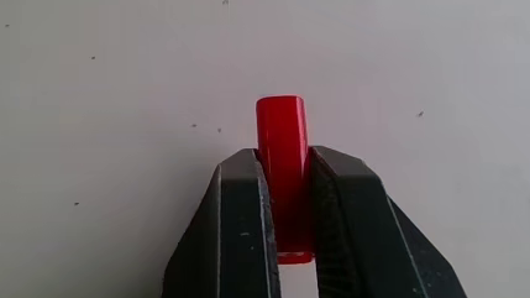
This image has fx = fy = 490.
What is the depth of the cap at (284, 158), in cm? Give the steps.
True span ≈ 3.2 cm
Endpoints: (279, 95), (293, 263)
Apparent span = √((293 - 279)² + (263 - 95)²) = 169 px
Distance from the camera = focal length × true span / apparent span = 490 × 3.2 / 169 = 9.3 cm
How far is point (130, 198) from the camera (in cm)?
10.2
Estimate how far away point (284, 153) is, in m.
0.091
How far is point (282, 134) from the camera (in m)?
0.092
